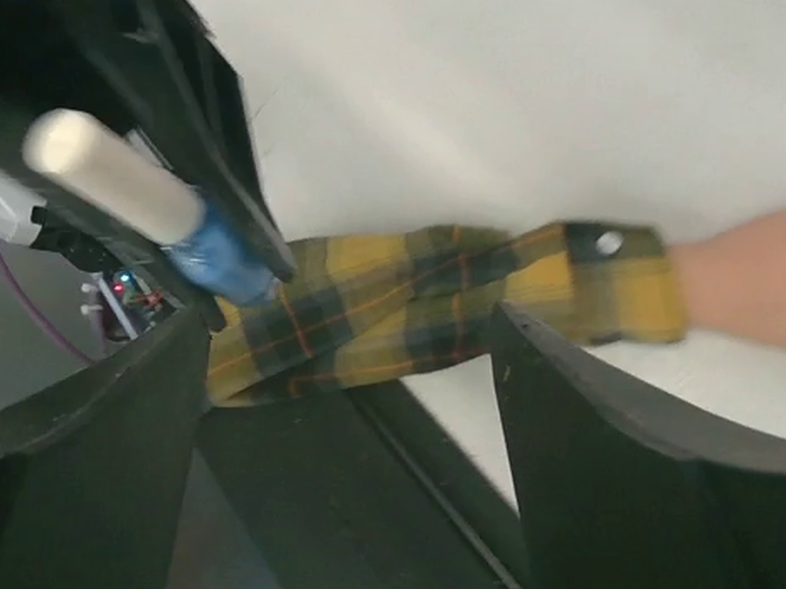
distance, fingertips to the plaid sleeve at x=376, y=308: 308 mm
